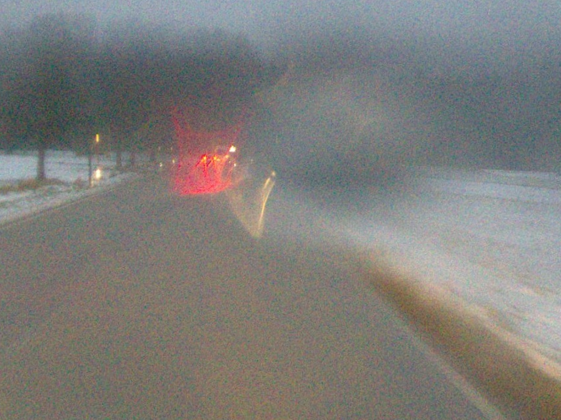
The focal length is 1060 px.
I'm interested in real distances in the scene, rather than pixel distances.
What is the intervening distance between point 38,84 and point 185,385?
4671 centimetres

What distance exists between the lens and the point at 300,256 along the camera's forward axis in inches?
630

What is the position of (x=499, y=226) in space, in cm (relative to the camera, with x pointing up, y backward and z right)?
(-51, -3706, 760)

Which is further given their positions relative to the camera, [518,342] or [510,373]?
[518,342]

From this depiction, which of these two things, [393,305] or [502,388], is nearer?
[502,388]

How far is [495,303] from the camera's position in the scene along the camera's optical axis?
39.5 ft

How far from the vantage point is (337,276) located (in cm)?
1397

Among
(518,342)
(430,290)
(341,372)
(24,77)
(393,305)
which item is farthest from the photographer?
(24,77)

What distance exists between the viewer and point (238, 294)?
1167 cm

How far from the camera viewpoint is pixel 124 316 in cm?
1020

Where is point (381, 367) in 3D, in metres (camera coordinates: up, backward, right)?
(-1.10, -7.80, 0.74)

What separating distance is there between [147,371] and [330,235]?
13.4 meters

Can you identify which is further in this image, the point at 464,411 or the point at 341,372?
the point at 341,372

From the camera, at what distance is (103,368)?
7.71 meters

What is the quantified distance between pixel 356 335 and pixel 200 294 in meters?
3.10

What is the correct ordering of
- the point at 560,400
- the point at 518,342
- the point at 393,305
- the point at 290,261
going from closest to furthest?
the point at 560,400 → the point at 518,342 → the point at 393,305 → the point at 290,261

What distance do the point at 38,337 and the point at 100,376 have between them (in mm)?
1740

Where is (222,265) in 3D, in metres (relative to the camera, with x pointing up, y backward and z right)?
(-0.75, -15.03, -0.82)

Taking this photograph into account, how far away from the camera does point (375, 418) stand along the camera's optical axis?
6398mm

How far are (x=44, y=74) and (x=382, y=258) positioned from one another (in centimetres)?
3934

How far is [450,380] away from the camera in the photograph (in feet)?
24.2

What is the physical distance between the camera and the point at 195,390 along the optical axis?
281 inches

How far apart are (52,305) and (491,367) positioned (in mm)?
4622
